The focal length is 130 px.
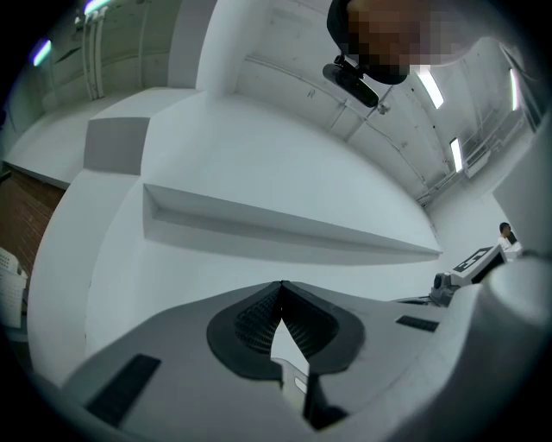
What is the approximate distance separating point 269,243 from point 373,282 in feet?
2.401

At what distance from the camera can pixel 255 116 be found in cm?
90.6

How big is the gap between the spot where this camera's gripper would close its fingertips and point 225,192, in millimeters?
394

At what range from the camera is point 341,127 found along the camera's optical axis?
1.415 m

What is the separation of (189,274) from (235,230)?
0.818ft

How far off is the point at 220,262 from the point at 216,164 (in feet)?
1.262

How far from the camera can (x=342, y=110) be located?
1.235 metres

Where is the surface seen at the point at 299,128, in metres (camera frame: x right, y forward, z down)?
(0.216, 1.092, -0.881)

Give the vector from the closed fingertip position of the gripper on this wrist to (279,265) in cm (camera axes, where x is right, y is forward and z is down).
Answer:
(0.3, 41.9, 13.9)

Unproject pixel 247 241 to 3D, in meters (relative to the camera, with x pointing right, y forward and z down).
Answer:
(-0.126, 0.529, 0.090)

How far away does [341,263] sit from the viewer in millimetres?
653

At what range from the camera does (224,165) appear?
1.611 feet

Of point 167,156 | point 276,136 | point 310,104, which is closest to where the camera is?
point 167,156

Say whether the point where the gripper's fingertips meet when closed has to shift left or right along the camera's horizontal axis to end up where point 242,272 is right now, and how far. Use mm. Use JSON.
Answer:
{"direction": "left", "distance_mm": 138}

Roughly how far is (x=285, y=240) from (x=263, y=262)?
14.7 cm

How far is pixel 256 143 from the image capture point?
26.31 inches

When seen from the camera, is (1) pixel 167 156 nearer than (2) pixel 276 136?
Yes

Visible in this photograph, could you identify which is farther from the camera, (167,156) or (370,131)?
(370,131)

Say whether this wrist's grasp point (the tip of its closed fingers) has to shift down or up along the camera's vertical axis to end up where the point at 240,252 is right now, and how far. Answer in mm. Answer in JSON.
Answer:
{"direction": "down", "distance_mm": 76}

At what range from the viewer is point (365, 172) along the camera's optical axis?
1.185 metres

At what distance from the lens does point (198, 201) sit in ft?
1.354

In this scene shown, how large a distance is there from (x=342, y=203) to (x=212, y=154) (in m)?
0.699

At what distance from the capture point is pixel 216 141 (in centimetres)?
55.7

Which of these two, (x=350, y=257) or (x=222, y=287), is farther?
(x=350, y=257)

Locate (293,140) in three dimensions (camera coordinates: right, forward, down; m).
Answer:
(0.122, 0.876, -0.592)

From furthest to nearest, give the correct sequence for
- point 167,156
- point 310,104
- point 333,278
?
point 310,104, point 333,278, point 167,156

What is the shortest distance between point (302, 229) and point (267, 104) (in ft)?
5.123
